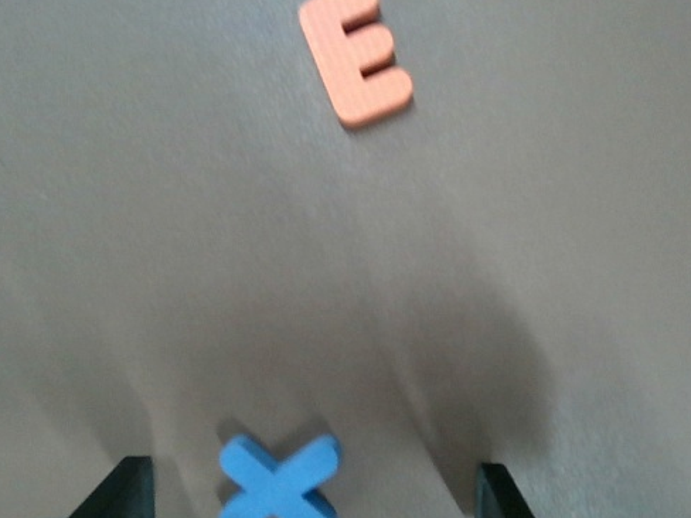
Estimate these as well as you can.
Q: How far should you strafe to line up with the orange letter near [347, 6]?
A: Right: 0.010 metres.
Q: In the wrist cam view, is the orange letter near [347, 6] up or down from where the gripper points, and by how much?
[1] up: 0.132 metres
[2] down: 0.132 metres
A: 1
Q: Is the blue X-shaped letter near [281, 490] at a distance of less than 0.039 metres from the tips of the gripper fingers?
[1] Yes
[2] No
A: 1
